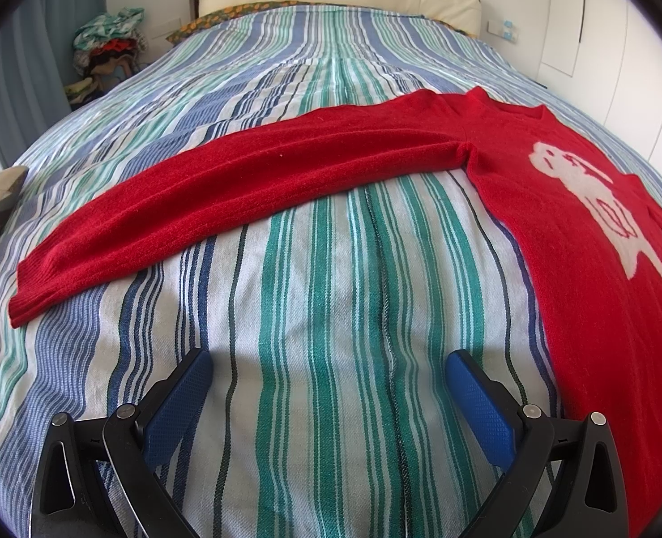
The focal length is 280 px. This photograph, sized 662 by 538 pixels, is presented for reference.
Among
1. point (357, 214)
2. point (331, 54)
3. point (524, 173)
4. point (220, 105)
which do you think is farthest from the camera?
point (331, 54)

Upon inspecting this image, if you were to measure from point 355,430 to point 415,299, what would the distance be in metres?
0.055

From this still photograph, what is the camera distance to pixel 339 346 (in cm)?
9.3

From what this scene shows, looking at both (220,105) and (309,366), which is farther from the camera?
(220,105)

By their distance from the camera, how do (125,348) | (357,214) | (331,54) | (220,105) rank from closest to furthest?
(125,348) → (357,214) → (220,105) → (331,54)

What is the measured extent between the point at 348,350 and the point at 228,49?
1.206 metres

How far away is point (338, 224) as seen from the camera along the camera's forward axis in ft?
0.410

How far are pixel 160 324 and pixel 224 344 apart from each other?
0.103ft

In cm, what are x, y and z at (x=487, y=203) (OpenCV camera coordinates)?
(9.1, -3.8, 13.9)

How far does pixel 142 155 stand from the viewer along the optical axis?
0.600 ft

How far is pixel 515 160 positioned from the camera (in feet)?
0.590

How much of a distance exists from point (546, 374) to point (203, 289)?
15.2 centimetres

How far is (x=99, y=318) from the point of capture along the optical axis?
0.095m

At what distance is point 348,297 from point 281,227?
0.046 m

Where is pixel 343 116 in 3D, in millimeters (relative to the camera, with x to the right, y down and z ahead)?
(11, -124, 200)

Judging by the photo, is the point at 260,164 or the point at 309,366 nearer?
the point at 309,366

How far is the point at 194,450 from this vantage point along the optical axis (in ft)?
0.223

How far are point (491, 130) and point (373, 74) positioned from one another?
235 millimetres

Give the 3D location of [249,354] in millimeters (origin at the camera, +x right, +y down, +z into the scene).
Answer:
(-29, 30, 91)

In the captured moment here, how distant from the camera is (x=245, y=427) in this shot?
75mm

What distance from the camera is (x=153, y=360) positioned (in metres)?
0.087

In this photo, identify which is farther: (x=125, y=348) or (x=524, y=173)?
(x=524, y=173)

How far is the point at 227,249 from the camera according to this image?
0.391 ft
